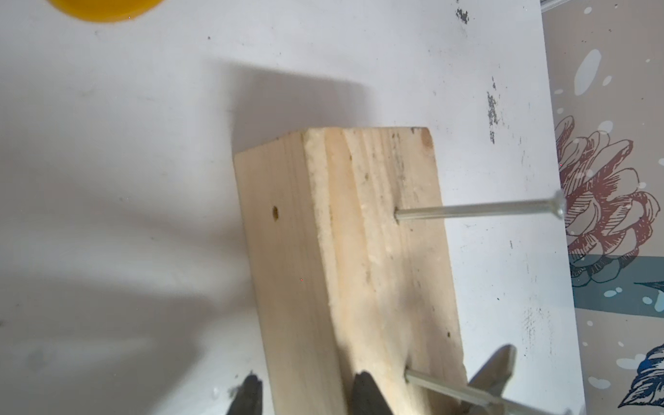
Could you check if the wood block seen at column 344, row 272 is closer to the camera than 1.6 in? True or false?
false
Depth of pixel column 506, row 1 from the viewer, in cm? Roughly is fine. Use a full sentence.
Pixel column 506, row 1 is at a depth of 41 cm.
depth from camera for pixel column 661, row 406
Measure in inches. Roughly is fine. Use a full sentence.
In this image, the depth of pixel column 661, row 406 is roughly 21 in.
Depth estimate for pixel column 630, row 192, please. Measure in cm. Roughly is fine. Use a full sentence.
Measured from the camera, pixel column 630, row 192 is 54 cm away.
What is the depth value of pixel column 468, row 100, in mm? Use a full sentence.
In this image, the depth of pixel column 468, row 100 is roughly 294 mm.
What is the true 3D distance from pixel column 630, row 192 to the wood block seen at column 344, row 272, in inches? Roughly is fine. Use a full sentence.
The distance of pixel column 630, row 192 from the wood block seen at column 344, row 272 is about 25 in.
